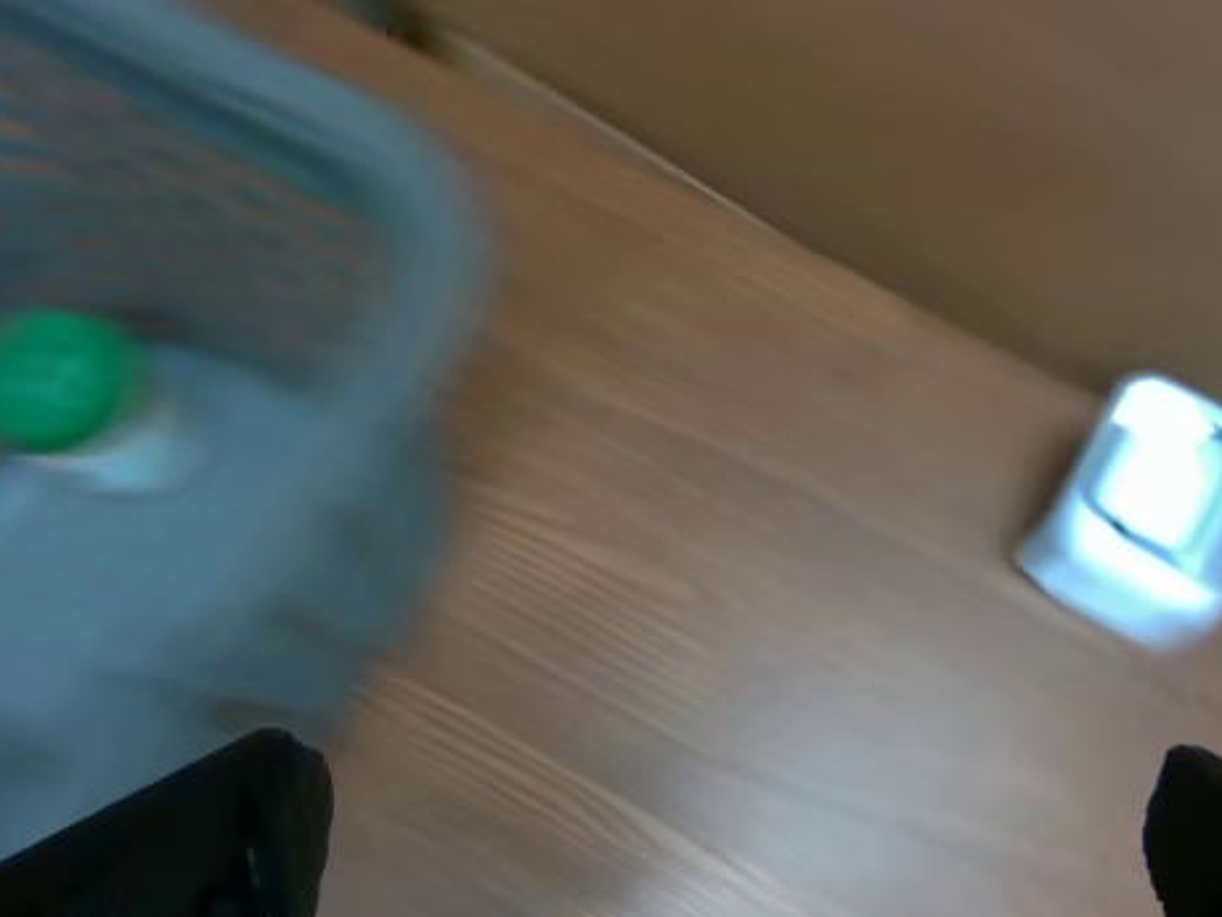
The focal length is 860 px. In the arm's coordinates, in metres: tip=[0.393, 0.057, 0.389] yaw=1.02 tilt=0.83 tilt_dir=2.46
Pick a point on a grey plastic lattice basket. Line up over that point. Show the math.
Grey plastic lattice basket: pixel (147, 176)
Where the gripper would land: (615, 802)
Error right in the picture ~ -0.205 m
Error up in the picture ~ 0.230 m
Picture right, in the arm's axes = (cos(yaw), sin(yaw)) = (cos(1.02), sin(1.02)) = (0.523, 0.852)
Picture up, in the arm's axes = (-sin(yaw), cos(yaw)) = (-0.852, 0.523)
Move = error right * picture right + error up * picture up = -0.205 * (0.523, 0.852) + 0.230 * (-0.852, 0.523) = (-0.303, -0.054) m
Target = tip + move = (0.393, 0.057) + (-0.303, -0.054) = (0.090, 0.003) m
Length of the move = sqrt((-0.303)**2 + (-0.054)**2) = 0.308 m
Lined up to begin with (within 0.02 m)? 0.308 >= 0.02, so no
